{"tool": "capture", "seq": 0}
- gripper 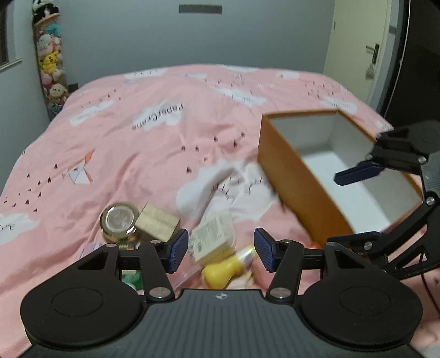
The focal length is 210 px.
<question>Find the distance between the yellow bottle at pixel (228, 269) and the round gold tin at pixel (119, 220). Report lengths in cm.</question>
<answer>19.2</answer>
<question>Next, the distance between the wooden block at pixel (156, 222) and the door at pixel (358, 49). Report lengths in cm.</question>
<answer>263.9</answer>
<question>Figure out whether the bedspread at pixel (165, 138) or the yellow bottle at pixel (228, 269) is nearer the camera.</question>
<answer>yellow bottle</answer>
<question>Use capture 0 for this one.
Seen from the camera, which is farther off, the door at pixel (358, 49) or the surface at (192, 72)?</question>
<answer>door at pixel (358, 49)</answer>
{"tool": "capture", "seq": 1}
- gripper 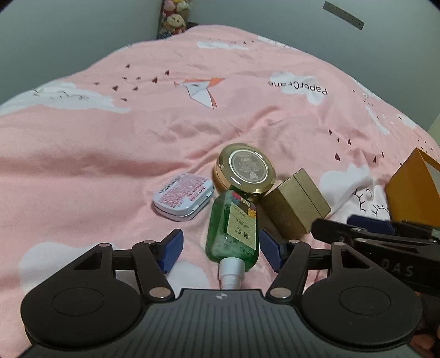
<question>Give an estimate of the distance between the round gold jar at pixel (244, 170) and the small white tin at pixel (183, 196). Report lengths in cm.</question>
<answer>8.3</answer>
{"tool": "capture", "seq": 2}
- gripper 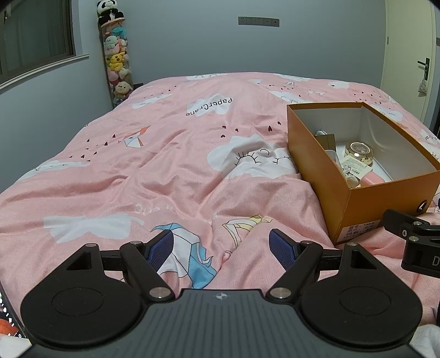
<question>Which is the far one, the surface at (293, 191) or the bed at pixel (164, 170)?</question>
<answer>bed at pixel (164, 170)</answer>
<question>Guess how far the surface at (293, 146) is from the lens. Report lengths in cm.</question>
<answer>41.3</answer>
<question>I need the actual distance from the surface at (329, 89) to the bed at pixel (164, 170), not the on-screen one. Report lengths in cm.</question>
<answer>107.5</answer>
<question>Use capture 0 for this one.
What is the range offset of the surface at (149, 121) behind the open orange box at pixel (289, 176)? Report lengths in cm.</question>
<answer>23.5</answer>
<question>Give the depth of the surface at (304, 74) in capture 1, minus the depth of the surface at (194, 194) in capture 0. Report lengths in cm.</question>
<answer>13.3</answer>
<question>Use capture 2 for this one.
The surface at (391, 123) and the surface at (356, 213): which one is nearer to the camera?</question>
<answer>surface at (356, 213)</answer>
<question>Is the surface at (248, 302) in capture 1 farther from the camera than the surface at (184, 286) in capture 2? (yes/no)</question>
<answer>no</answer>
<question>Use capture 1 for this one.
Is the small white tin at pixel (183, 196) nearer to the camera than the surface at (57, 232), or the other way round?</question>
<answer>surface at (57, 232)</answer>
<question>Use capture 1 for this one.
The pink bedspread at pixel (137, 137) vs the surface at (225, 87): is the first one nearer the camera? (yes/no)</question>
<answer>yes</answer>
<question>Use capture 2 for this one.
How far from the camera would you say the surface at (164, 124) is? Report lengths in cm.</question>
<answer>61.0</answer>
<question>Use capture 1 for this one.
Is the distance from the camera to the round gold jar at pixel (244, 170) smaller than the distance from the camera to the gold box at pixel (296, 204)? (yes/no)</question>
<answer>no</answer>
